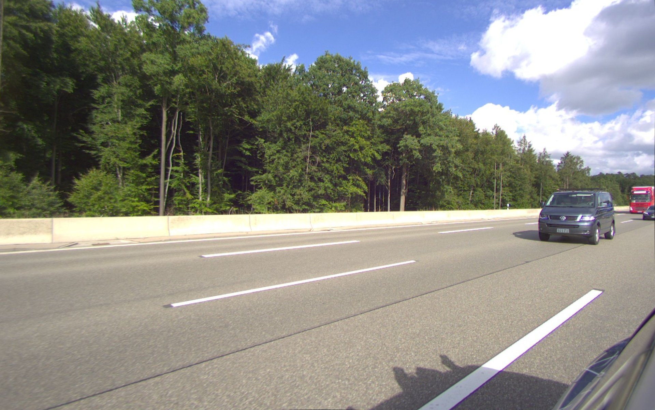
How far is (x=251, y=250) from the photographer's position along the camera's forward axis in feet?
32.9

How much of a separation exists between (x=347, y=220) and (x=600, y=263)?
12.3 m

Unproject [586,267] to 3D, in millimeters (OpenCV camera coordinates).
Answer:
(6127, 1473, 7870)

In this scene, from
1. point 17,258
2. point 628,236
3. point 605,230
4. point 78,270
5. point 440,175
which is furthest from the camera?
point 440,175

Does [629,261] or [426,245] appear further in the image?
[426,245]

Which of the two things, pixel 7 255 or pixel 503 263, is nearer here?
pixel 503 263

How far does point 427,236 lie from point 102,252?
11.6 meters

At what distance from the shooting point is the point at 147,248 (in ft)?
33.9

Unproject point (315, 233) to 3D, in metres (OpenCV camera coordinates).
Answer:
(-0.36, 1.41, 15.25)

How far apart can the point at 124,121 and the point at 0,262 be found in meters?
39.1

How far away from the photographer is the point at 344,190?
179 feet

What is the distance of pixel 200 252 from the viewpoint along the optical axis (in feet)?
31.1

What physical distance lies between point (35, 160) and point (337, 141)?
124 ft

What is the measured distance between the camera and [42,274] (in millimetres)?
6587

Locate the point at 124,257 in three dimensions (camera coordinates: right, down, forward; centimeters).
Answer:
(-512, 138, 870)

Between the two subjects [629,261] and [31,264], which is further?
[629,261]

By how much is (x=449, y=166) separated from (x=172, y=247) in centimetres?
5205

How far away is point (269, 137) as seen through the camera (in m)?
53.4

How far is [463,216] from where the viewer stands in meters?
28.0

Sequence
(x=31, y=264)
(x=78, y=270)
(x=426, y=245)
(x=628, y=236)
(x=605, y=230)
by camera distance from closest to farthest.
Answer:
(x=78, y=270)
(x=31, y=264)
(x=426, y=245)
(x=605, y=230)
(x=628, y=236)

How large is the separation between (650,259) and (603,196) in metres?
5.55

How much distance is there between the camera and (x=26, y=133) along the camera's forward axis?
3552 centimetres

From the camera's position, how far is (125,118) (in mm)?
39230
